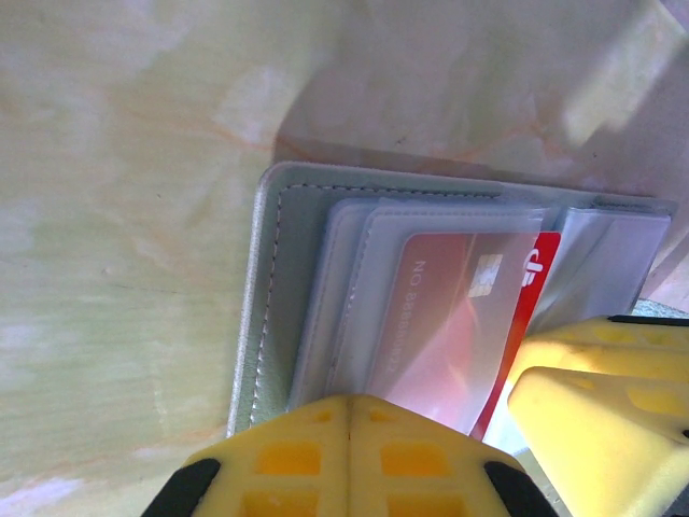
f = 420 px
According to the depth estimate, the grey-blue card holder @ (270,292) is 0.08 meters from the camera.
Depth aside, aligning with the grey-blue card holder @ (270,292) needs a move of 0.01 meters left and 0.03 meters up.
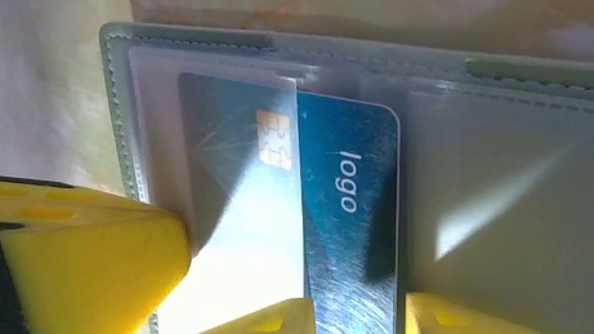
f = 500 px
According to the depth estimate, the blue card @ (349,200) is 0.10 meters from the camera.
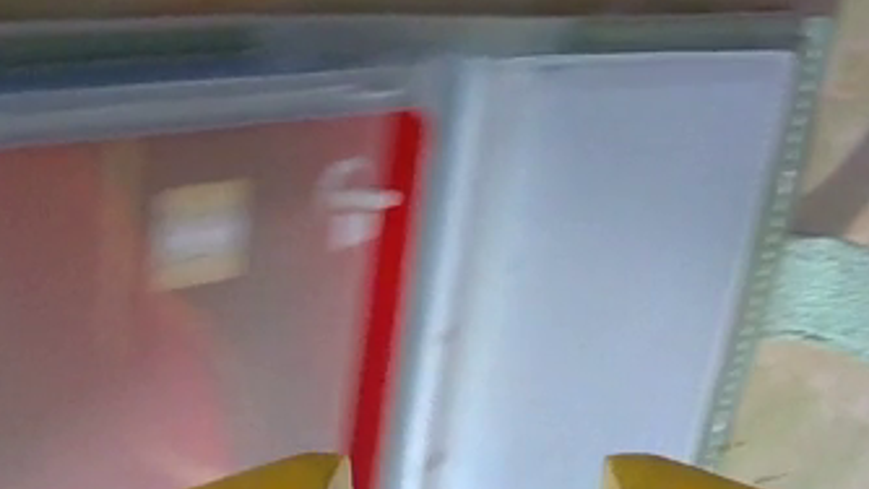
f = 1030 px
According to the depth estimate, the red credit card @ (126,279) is 0.10 meters from the camera.
